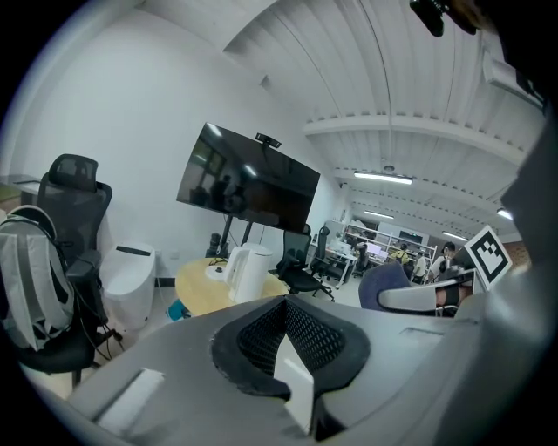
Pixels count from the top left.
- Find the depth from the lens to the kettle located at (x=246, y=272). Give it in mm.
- It's roughly 483 mm from the lens.
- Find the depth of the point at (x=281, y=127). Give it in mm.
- It's roughly 1652 mm from the lens.
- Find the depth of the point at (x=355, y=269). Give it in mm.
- It's roughly 3694 mm from the lens.
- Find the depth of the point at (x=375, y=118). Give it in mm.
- It's roughly 1236 mm from the lens.
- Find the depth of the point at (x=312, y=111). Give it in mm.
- It's roughly 1687 mm from the lens.
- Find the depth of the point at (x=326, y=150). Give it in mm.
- It's roughly 2571 mm from the lens.
